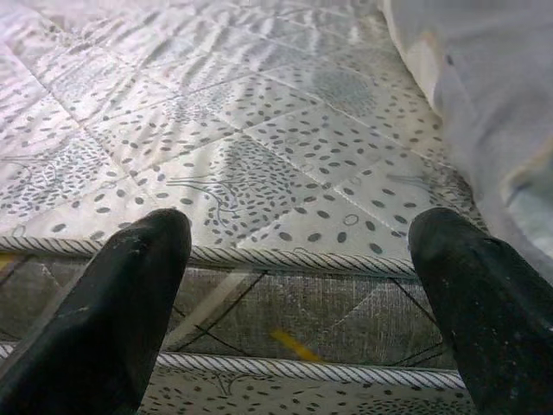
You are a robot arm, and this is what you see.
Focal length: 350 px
- the surface at (61, 177) depth (from camera) (mm): 251
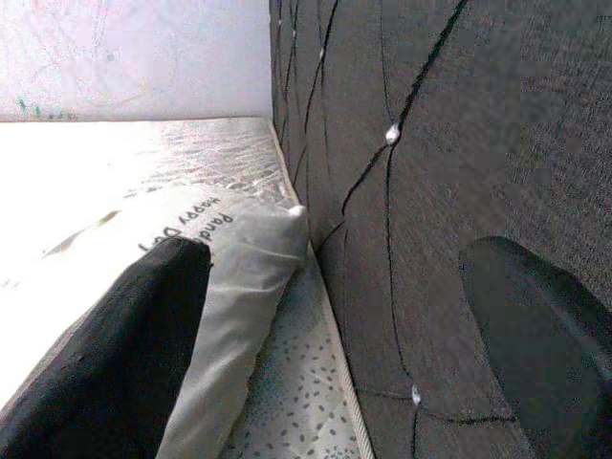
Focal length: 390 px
- the surface at (493, 298) depth (from camera) (mm): 88
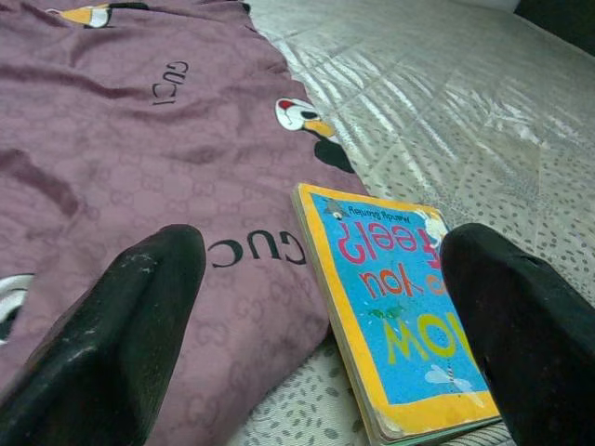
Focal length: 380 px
- the surface at (319, 337) depth (from camera) (mm): 227
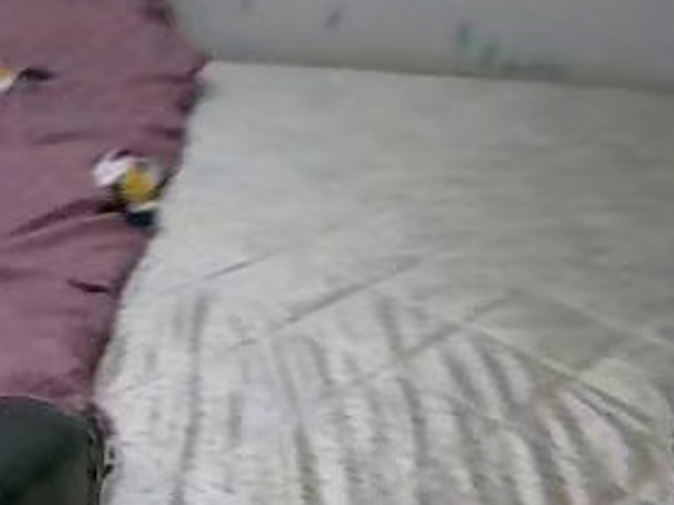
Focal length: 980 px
- the surface at (13, 95) depth (from camera) (mm): 1053
